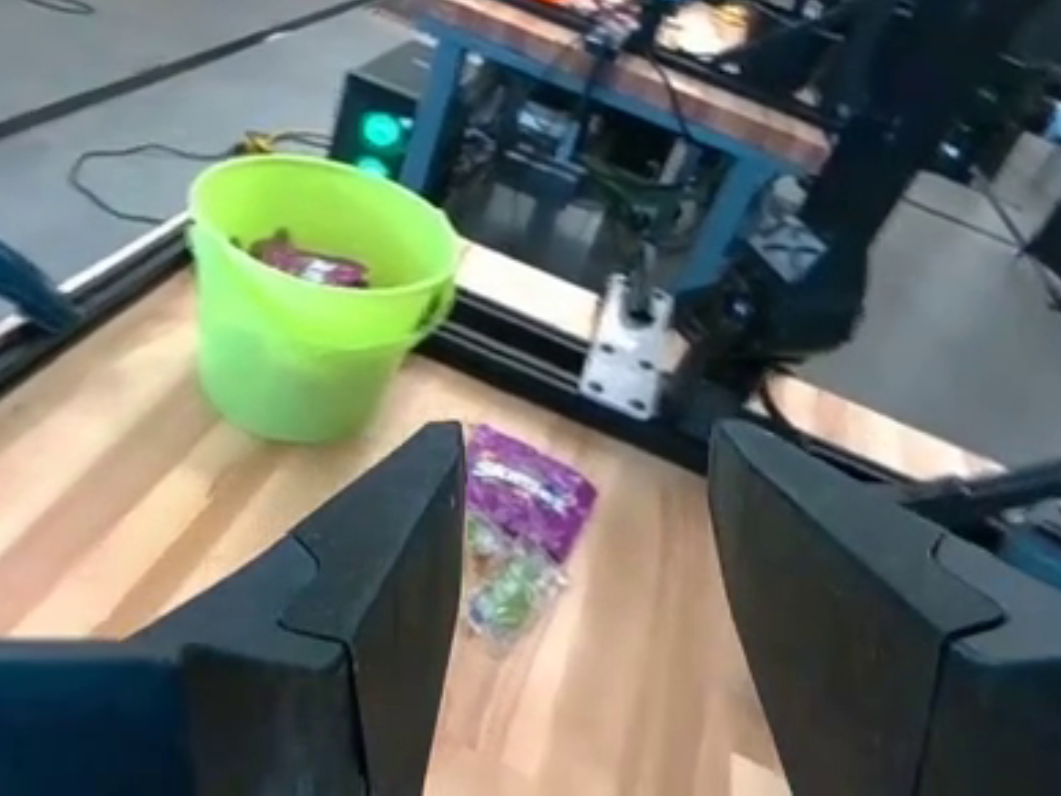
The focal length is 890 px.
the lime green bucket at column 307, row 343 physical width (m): 0.133
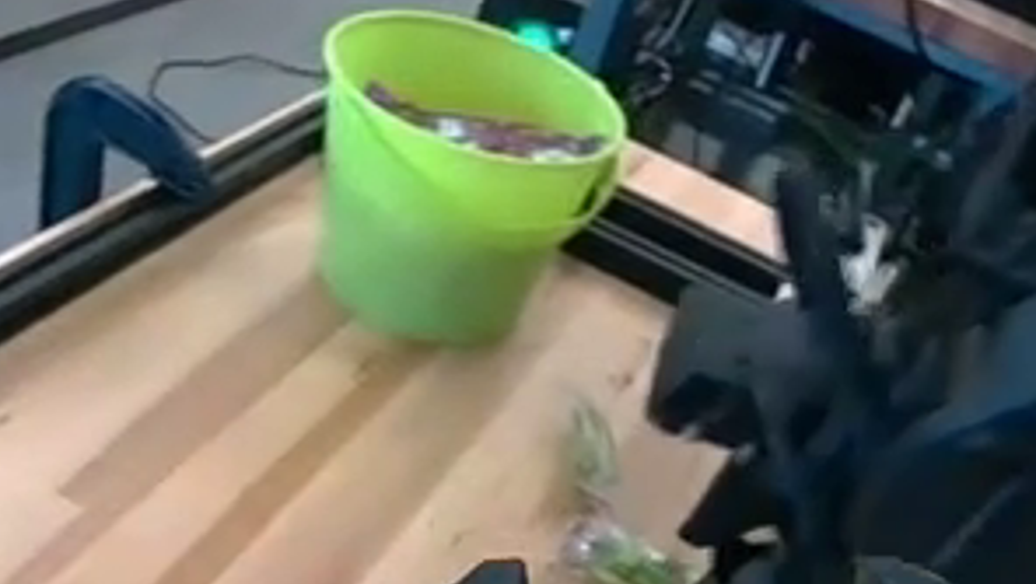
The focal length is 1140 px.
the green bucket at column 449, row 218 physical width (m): 0.132
